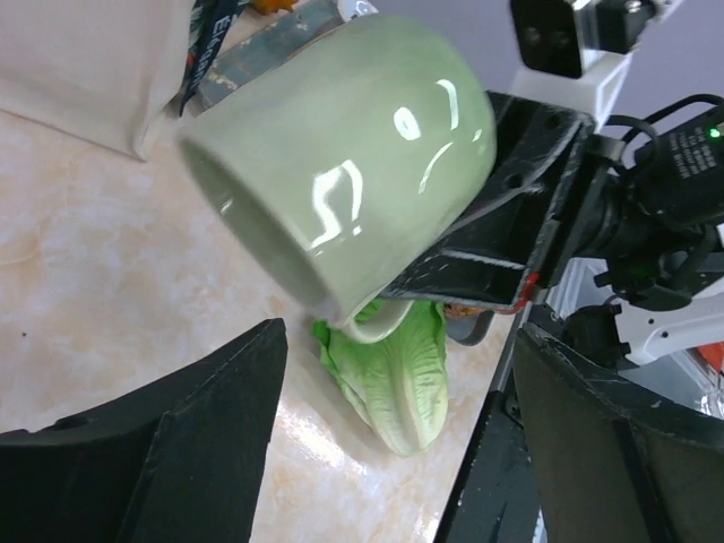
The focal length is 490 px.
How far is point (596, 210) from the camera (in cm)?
26.5
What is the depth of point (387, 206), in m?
0.146
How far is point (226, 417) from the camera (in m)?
0.100
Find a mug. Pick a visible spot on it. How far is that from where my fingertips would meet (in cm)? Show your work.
Where the fingertips would meet: pixel (394, 335), depth ≈ 14.9 cm
Mug: pixel (338, 155), depth ≈ 13.6 cm
Forward = object depth - fingertip depth = 13.6 - 14.9 = -1.3 cm
Right of the fingertips ≈ -1.6 cm
Down from the fingertips ≈ -5.2 cm
Distance = sqrt(forward^2 + right^2 + down^2) = sqrt((-1.3)^2 + (-1.6)^2 + (-5.2)^2) = 5.6 cm
